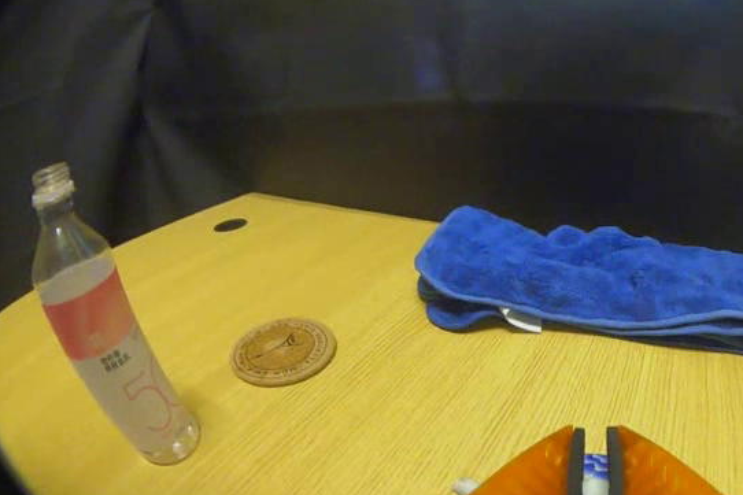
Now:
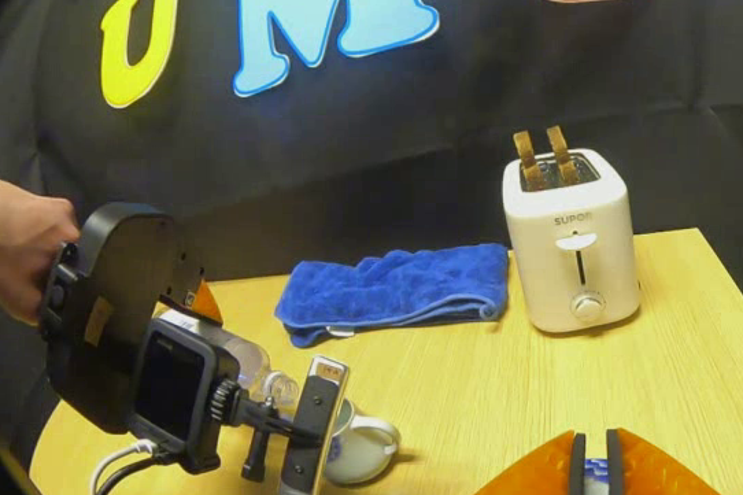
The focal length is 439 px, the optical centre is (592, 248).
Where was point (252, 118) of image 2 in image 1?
[462, 4]
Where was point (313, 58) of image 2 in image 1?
out of view
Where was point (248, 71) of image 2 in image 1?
out of view
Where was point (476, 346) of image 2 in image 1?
out of view
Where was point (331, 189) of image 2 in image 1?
[544, 123]
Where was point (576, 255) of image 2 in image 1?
out of view
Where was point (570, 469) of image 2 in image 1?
on the gripper
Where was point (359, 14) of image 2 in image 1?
out of view
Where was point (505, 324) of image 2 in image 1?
out of view
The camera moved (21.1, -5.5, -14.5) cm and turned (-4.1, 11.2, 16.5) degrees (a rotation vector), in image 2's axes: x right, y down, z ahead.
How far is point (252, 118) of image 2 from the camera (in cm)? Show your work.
Match in image 1: (462, 4)
Lens distortion: too large to triangulate
Estimated depth ≈ 50.5 cm
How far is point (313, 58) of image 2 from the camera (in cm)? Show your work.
Match in image 1: out of view, so can't triangulate
Estimated depth ≈ 48.0 cm
